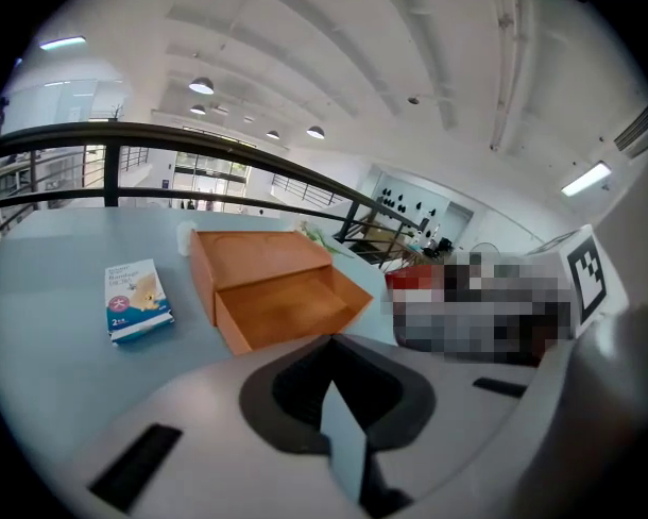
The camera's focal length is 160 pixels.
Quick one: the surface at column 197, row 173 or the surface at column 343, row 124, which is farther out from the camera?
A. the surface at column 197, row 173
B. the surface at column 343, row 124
B
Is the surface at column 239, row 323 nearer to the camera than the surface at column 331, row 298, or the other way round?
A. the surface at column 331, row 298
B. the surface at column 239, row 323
B
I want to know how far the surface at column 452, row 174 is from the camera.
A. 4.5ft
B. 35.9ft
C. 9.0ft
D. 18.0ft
C
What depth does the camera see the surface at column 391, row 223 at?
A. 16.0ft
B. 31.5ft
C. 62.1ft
A
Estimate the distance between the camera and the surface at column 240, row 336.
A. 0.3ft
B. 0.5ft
B
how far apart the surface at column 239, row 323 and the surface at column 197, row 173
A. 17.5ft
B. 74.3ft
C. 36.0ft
A
